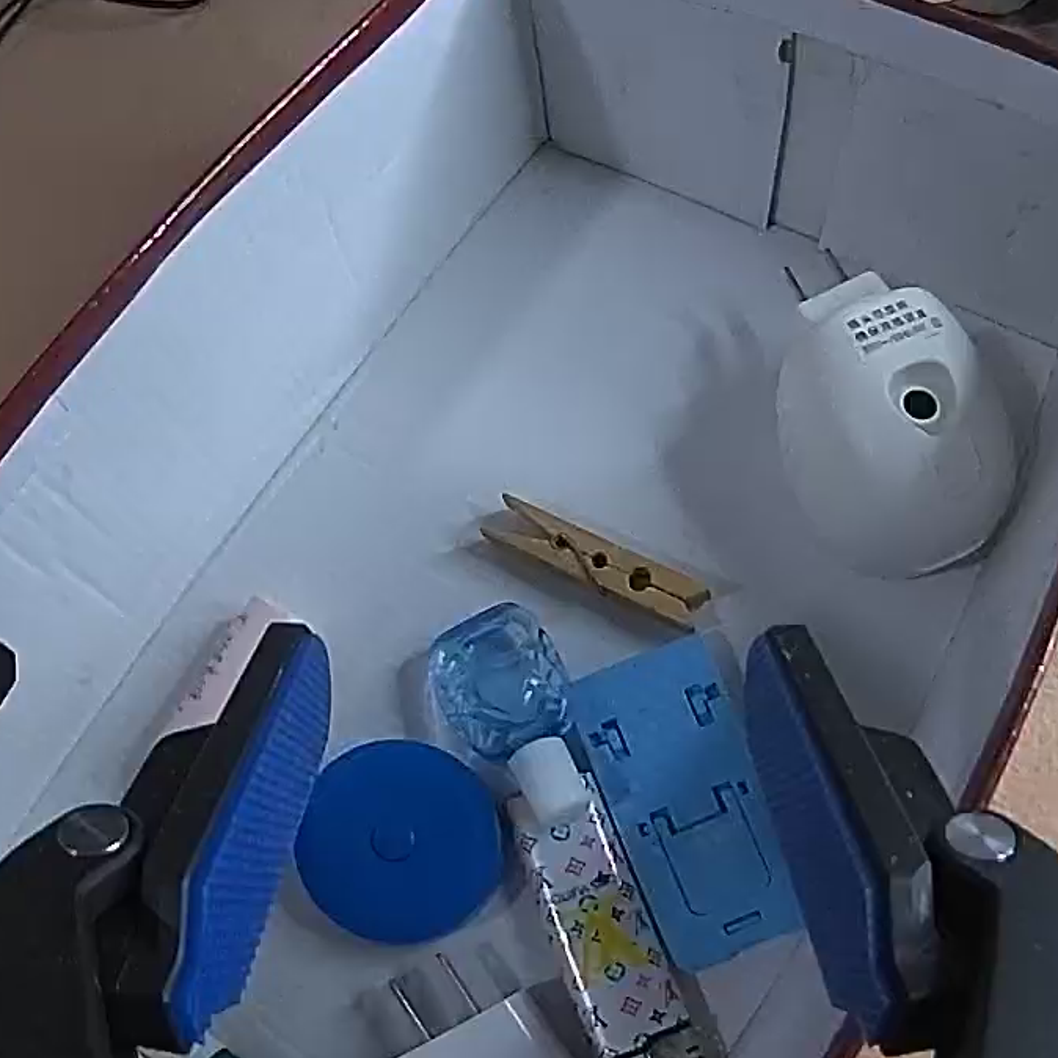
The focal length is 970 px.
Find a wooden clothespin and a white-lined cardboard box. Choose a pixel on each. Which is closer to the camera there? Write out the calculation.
Wooden clothespin: pixel (594, 556), depth: about 24.1 cm
White-lined cardboard box: pixel (358, 313), depth: about 27.7 cm
Compare the depths: 24.1 < 27.7
Answer: wooden clothespin
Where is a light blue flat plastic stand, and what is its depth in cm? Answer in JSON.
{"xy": [688, 799], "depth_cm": 20.7}
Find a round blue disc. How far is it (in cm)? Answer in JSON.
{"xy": [397, 846], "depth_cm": 20.5}
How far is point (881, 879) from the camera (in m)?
0.070
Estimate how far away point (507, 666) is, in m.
0.223
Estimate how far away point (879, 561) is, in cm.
22.6
